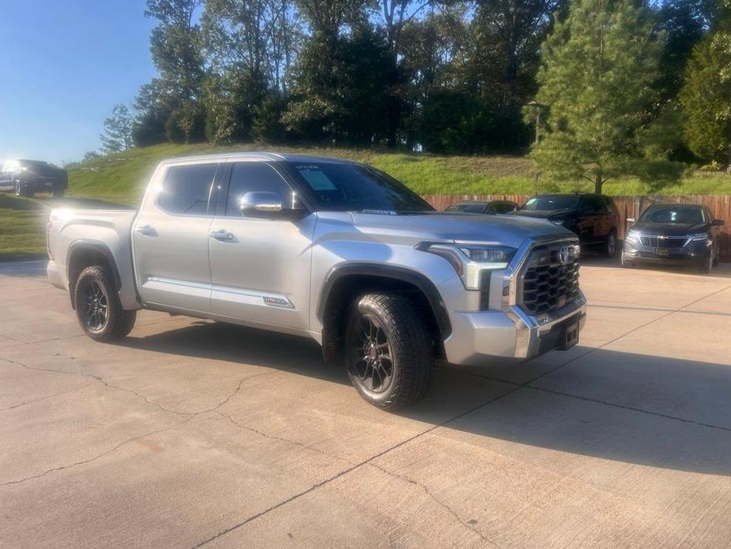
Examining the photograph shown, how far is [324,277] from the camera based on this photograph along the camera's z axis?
5011 mm

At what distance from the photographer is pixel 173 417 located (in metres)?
4.87

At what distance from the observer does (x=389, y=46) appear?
156ft

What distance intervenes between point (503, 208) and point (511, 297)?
1757 cm

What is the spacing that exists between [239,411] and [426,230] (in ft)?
6.42

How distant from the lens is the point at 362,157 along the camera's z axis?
135ft

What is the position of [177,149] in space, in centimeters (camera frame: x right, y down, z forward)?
(-1568, -1040, 5523)

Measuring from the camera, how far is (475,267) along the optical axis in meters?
4.38

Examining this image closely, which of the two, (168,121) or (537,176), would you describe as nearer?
(537,176)

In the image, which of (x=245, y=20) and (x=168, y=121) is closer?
(x=245, y=20)

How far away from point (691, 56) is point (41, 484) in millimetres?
38679

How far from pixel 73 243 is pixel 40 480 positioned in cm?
382

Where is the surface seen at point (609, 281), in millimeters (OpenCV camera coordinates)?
(4643, 128, 12576)

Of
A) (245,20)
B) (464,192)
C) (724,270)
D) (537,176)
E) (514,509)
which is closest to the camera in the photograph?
(514,509)

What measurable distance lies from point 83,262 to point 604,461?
227 inches

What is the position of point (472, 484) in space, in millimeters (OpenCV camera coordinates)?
(612, 1199, 3770)

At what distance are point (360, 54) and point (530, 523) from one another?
45078 millimetres

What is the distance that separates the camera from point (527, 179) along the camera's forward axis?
103 ft

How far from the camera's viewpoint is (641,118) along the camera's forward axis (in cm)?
2112

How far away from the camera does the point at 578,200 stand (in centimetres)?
1701

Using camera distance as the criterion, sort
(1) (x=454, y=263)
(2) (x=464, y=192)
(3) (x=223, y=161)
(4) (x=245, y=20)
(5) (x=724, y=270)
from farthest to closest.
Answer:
(4) (x=245, y=20) > (2) (x=464, y=192) > (5) (x=724, y=270) > (3) (x=223, y=161) > (1) (x=454, y=263)

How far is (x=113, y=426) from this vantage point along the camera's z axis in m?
4.70

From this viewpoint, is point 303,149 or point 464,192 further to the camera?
point 303,149
